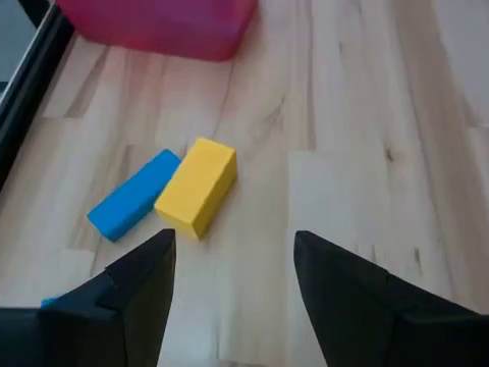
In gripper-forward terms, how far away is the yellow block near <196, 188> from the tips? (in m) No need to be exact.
0.11m

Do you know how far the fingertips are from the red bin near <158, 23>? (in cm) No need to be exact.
25cm

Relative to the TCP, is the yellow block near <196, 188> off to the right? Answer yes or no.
no

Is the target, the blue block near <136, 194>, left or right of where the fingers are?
left

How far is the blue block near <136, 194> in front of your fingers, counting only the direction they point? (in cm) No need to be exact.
12cm

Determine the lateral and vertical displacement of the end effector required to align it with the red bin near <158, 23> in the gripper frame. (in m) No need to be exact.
left by 0.05m / up by 0.09m

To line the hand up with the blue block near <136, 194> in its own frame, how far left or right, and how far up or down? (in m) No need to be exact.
left by 0.06m / down by 0.03m

